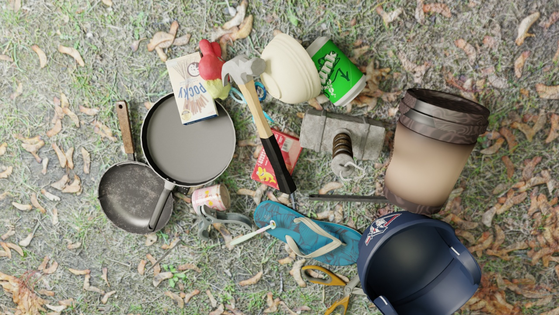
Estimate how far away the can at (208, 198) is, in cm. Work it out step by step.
Opposite edges: (191, 198), (230, 198)
True span ~ 9.6 cm
Apparent span = 230 - 191 = 39 px
Focal length ~ 400 px
Distance from the camera = focal length * true span / apparent span = 400 * 9.6 / 39 = 98.5 cm
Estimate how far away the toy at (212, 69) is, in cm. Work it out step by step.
Opposite edges: (205, 39), (219, 98)
True span ~ 13.4 cm
Apparent span = sqrt((219 - 205)**2 + (98 - 39)**2) = 61 px
Distance from the camera = focal length * true span / apparent span = 400 * 13.4 / 61 = 87.9 cm
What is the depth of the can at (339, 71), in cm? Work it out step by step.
Opposite edges: (308, 46), (355, 96)
True span ~ 14.6 cm
Apparent span = sqrt((355 - 308)**2 + (96 - 46)**2) = 69 px
Distance from the camera = focal length * true span / apparent span = 400 * 14.6 / 69 = 84.6 cm
